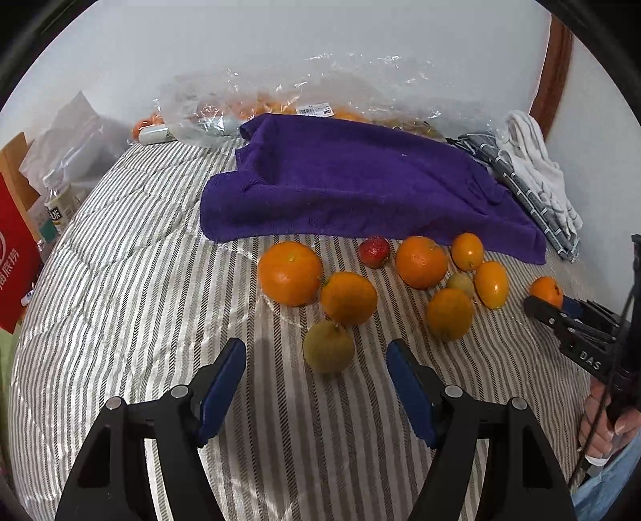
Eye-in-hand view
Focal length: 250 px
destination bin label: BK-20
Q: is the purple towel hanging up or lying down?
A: it's lying down on the striped cloth.
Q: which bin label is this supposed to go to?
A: bin BK-20
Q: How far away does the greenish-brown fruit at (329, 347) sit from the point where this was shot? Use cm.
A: 11.6 cm, roughly.
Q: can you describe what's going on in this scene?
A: a bunch of loose fruit, mostly orange, sits on a striped quilted cloth in front of a purple towel. two dark grippers with blue pads reach in from the bottom, and another gripper on the right is near a small orange fruit with a person's hand close by. behind the towel there's a clear plastic bag with more orange fruit in it.
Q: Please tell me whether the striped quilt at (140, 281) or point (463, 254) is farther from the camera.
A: Point (463, 254) is more distant.
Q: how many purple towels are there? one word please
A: one
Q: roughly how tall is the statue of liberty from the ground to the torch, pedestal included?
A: about 93 meters
